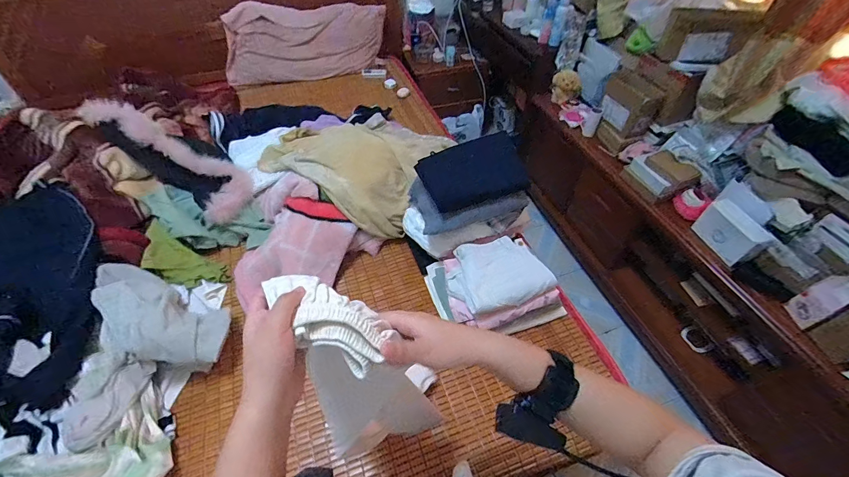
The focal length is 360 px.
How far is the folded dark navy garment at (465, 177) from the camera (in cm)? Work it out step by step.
Opposite edges: (424, 188), (520, 157)
Real size ≈ 27.6 cm
Size in pixels = √((520 − 424)² + (188 − 157)²) = 101 px
Depth = focal length × real size / size in pixels = 360 × 27.6 / 101 = 98.4 cm
